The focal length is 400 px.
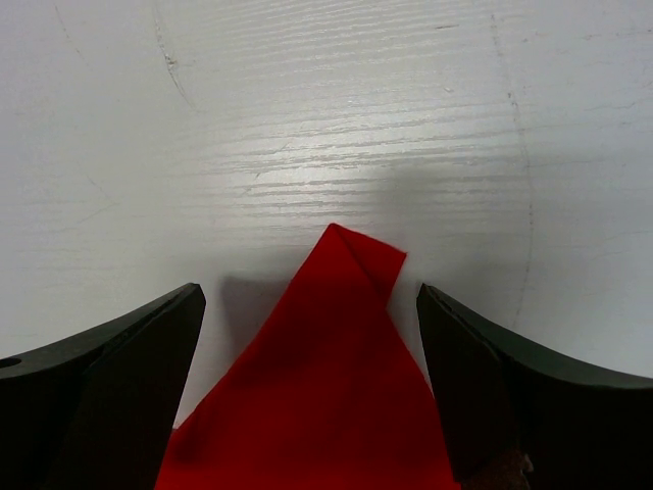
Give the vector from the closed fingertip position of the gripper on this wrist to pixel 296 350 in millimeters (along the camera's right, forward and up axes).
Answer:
(-6, 10, -23)

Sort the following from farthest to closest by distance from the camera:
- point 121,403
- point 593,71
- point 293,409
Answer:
point 293,409 > point 593,71 > point 121,403

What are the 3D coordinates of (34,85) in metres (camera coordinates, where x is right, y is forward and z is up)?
(-0.122, 0.165, 0.069)

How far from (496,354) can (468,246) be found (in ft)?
0.229

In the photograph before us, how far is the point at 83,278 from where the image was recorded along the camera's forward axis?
17.4 centimetres

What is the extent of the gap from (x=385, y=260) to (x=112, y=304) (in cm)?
11.9

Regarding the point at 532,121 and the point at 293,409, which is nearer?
the point at 532,121

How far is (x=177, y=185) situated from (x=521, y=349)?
0.136 meters

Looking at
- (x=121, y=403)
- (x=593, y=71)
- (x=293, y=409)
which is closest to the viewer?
(x=121, y=403)

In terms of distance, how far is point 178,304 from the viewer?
4.90 inches

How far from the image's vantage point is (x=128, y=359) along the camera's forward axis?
0.308 ft

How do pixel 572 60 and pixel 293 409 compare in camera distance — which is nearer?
pixel 572 60

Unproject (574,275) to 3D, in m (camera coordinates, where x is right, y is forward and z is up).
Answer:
(0.090, 0.144, -0.009)

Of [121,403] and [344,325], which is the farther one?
[344,325]

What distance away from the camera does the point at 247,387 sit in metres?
0.163

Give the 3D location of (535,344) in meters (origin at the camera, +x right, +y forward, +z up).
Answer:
(0.048, 0.092, -0.022)

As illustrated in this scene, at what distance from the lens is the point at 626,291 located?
142mm

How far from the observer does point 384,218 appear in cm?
15.1

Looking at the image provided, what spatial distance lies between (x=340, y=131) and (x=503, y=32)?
0.065m

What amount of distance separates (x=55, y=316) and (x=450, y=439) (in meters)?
0.173

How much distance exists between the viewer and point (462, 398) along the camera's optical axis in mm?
104

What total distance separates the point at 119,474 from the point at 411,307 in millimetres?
107

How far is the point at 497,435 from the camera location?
0.083m

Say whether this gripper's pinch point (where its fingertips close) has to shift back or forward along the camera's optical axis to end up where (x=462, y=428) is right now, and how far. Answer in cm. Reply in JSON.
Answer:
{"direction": "back", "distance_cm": 4.7}

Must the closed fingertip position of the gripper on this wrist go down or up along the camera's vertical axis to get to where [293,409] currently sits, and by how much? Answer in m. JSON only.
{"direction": "down", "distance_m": 0.048}

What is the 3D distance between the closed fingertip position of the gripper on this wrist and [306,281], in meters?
0.009

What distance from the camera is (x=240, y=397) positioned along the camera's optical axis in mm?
163
